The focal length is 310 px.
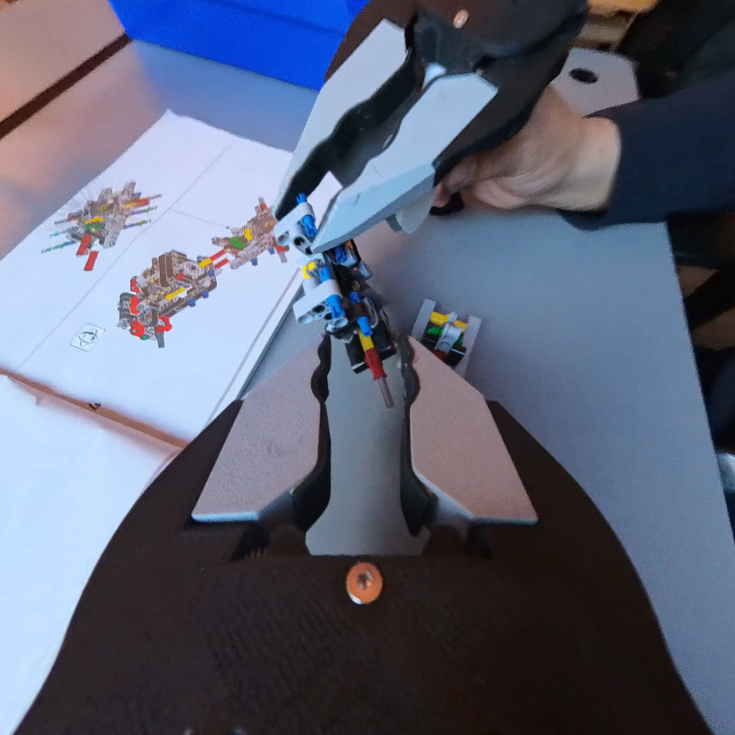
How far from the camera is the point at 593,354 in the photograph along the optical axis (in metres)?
0.212

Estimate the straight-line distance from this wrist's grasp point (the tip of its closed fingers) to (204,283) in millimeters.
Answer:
135

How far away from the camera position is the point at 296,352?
0.200m

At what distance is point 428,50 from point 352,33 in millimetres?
37

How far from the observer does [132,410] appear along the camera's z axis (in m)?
0.173

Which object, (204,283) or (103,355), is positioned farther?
(204,283)

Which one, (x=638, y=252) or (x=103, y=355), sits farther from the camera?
(x=638, y=252)

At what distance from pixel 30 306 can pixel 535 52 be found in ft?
1.010

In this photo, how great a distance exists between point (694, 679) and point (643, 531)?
6.0 centimetres

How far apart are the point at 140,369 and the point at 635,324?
0.334 m

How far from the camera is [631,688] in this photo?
4.0cm

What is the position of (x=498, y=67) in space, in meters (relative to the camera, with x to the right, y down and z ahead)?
(0.056, -0.129, 0.133)

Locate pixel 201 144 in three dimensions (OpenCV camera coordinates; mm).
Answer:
(-148, -199, 275)

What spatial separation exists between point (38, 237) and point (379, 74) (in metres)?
0.256

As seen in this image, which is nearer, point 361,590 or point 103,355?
point 361,590

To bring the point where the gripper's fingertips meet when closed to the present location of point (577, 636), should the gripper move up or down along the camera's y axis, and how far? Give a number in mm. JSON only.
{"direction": "down", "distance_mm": 54}

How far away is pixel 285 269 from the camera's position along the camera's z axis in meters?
0.222

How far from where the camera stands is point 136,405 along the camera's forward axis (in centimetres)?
17.4

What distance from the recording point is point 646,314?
0.229 metres

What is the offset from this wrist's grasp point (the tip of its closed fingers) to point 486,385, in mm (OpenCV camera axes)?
(77, 27, 45)

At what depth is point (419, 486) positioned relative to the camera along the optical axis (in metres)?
0.070

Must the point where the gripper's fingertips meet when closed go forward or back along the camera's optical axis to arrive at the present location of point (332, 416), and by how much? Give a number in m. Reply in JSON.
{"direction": "forward", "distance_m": 0.031}

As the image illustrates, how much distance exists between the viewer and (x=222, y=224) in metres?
0.237

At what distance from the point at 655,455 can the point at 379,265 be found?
214 millimetres

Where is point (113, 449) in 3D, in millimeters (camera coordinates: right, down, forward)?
(-124, 40, 150)

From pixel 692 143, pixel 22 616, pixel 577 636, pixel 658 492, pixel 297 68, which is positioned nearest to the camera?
pixel 577 636

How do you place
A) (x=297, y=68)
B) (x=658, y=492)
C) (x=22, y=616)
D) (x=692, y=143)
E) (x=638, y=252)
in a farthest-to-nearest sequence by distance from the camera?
(x=297, y=68) > (x=638, y=252) > (x=692, y=143) > (x=658, y=492) > (x=22, y=616)
